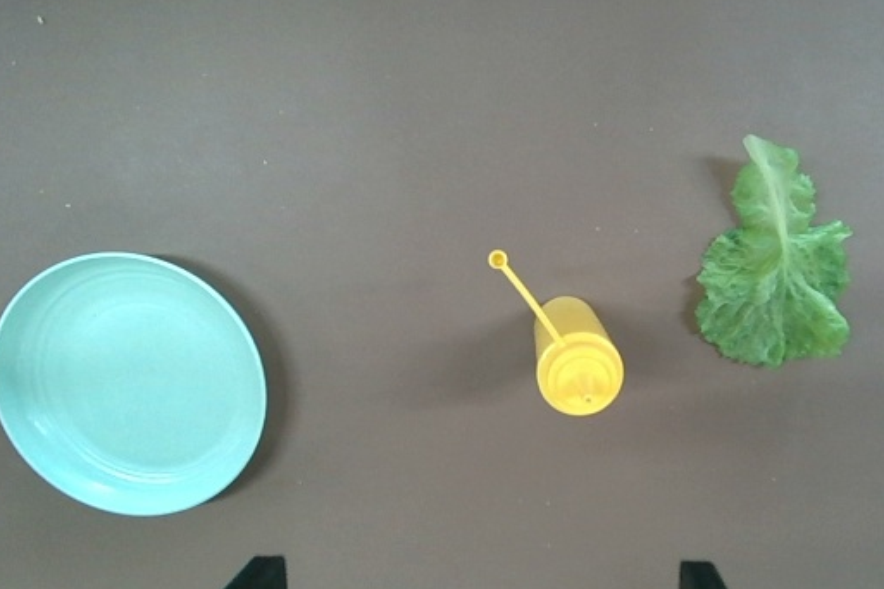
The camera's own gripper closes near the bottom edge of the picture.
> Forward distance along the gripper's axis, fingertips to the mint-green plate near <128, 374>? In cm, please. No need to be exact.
34 cm
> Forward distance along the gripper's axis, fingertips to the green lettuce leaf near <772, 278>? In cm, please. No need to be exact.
32 cm
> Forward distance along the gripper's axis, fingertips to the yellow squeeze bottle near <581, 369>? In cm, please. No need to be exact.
19 cm
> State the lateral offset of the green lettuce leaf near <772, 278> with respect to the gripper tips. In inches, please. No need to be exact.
Right: 7 in
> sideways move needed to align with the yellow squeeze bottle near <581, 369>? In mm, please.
Right: 38 mm
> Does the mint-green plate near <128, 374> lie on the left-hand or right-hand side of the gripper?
Left
